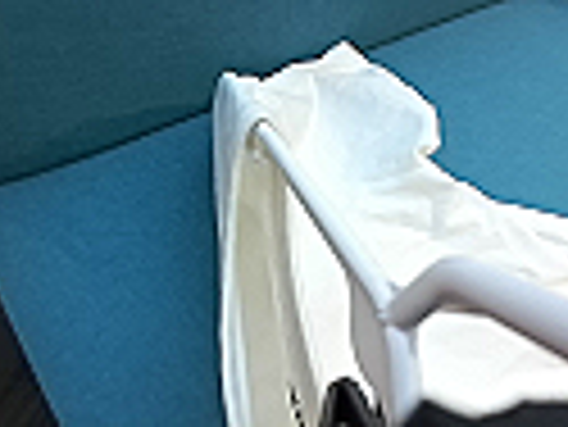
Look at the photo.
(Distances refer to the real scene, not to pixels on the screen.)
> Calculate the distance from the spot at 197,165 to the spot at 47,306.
About 18.0 cm.
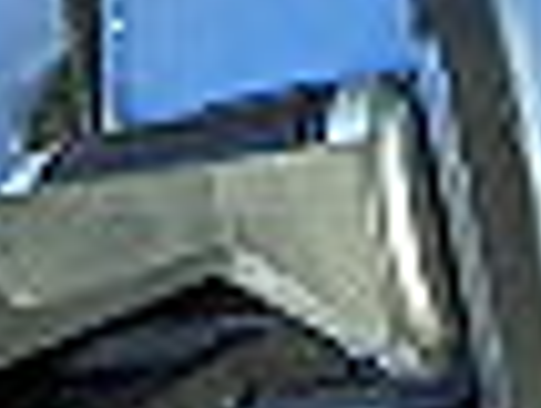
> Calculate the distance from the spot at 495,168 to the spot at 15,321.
About 27.9 cm.
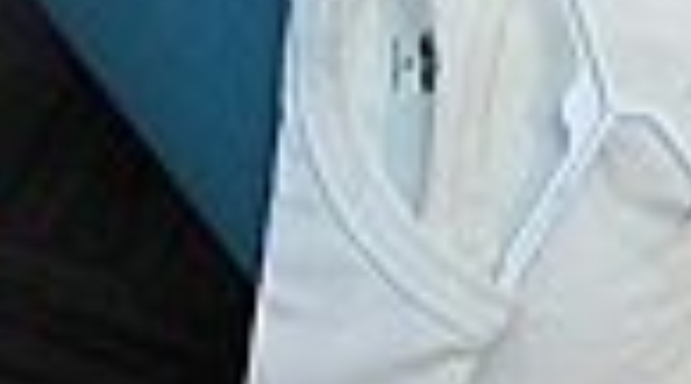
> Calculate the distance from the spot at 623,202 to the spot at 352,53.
About 12.1 cm.
